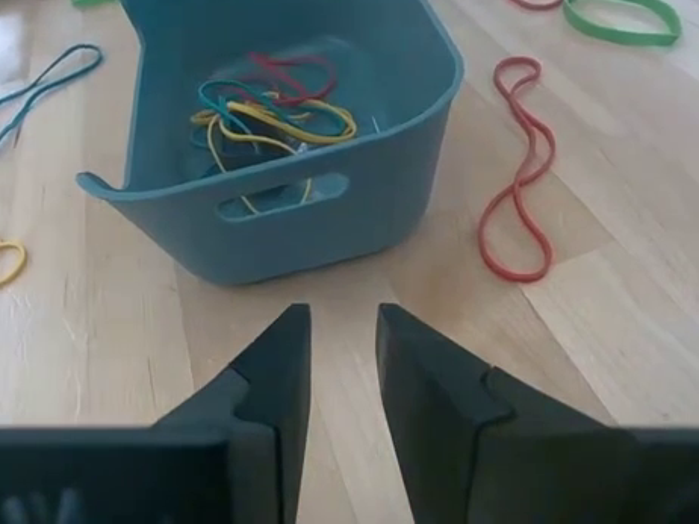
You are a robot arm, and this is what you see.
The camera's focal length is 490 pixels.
up-down alignment to the small blue-teal plastic bin seen at 360,23, tool frame (inches) = 3.2 up
the small blue-teal plastic bin seen at 360,23 lateral side vs the fingertips = right
the small blue-teal plastic bin seen at 360,23 forward separation from fingertips along the tool axis (inches) = 9.1
